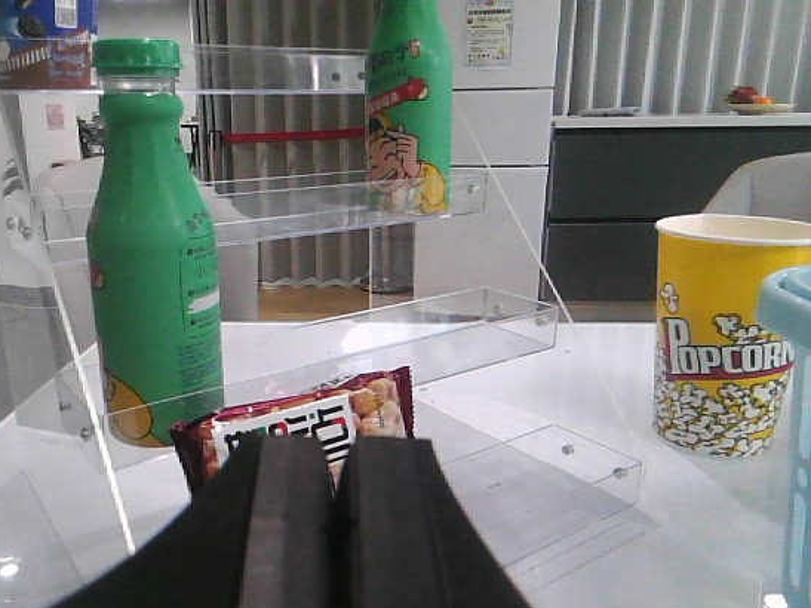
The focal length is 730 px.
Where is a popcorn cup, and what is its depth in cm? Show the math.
Pixel: (724, 369)
Endpoints: (731, 457), (733, 215)
Span in pixels = sqrt((733 - 731)^2 + (457 - 215)^2) = 242 px
Physical span ≈ 19.6 cm
Depth = focal length * physical span / span in pixels = 730 * 19.6 / 242 = 59.1 cm
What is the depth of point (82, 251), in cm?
41.7
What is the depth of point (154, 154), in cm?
35.7
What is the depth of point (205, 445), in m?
0.349
